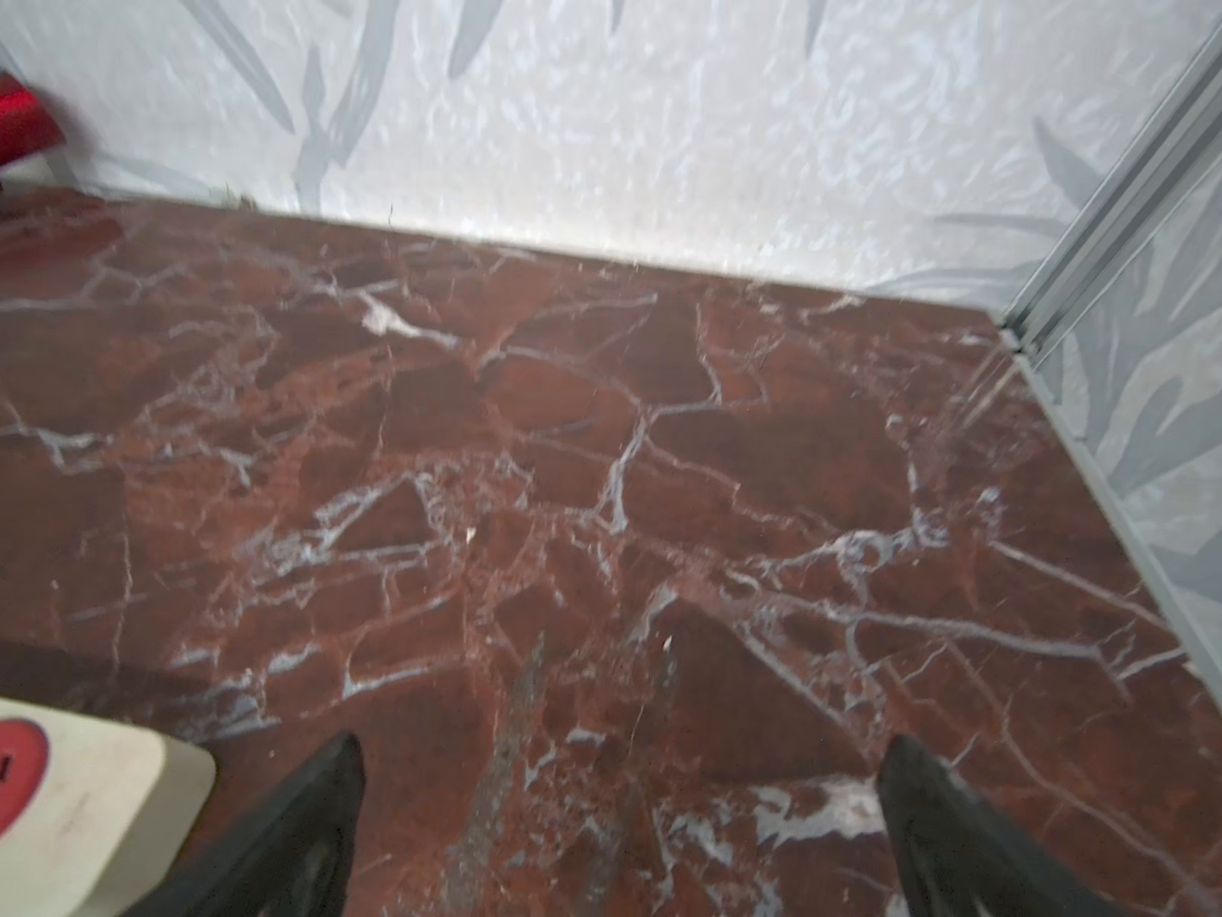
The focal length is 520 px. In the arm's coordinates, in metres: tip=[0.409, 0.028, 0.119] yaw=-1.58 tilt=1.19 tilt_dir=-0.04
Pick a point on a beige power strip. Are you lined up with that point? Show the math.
Beige power strip: at (51, 804)
Where the gripper would land if lowered straight down: (594, 846)
Error right in the picture ≈ -0.157 m
Error up in the picture ≈ 0.003 m
Picture right, in the arm's axes = (cos(yaw), sin(yaw)) = (cos(-1.58), sin(-1.58)) = (-0.009, -1.000)
Picture up, in the arm's axes = (-sin(yaw), cos(yaw)) = (1.000, -0.009)
Move = error right · picture right + error up · picture up = -0.157 · (-0.009, -1.000) + 0.003 · (1.000, -0.009) = (0.004, 0.157) m
Goal = tip + move = (0.409, 0.028) + (0.004, 0.157) = (0.413, 0.185) m
Distance to move = √(0.004² + 0.157²) = 0.157 m
Lined up (within 0.02 m)? 0.157 ≥ 0.02, so no
